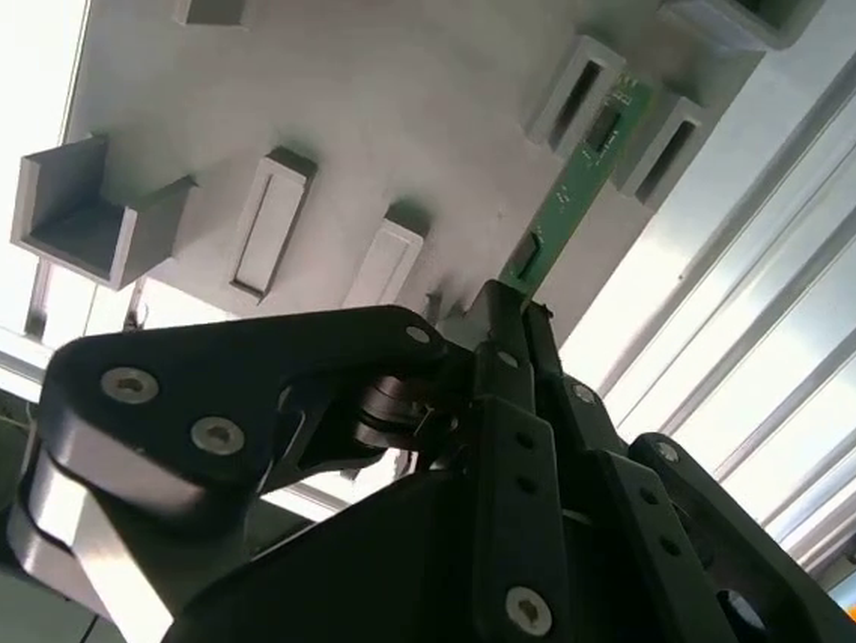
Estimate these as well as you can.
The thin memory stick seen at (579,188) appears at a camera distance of 0.16 meters.
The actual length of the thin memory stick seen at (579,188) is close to 0.06 meters.
